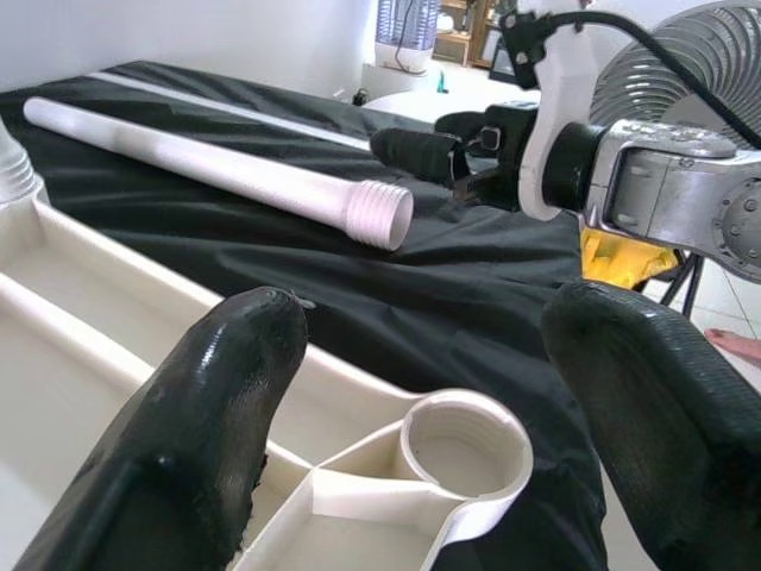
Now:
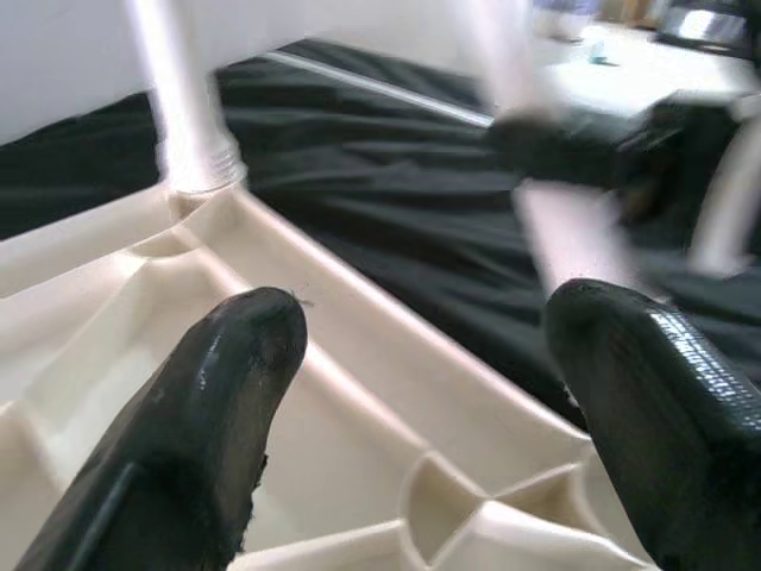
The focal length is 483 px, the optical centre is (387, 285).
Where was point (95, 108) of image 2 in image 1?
out of view
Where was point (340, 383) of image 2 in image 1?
hidden
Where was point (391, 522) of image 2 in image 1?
hidden
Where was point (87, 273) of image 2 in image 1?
out of view
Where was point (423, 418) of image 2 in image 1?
hidden
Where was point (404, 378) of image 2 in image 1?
hidden
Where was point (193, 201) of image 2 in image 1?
out of view
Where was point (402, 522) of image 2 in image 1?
hidden
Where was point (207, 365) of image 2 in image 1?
on the gripper
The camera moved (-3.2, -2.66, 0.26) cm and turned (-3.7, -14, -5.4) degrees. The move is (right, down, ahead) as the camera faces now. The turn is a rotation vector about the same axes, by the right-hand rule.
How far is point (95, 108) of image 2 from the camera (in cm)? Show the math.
In image 1: out of view, so can't triangulate
Estimated depth: about 53.9 cm
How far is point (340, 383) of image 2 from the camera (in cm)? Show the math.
In image 1: hidden, so can't triangulate
Estimated depth: about 27.6 cm
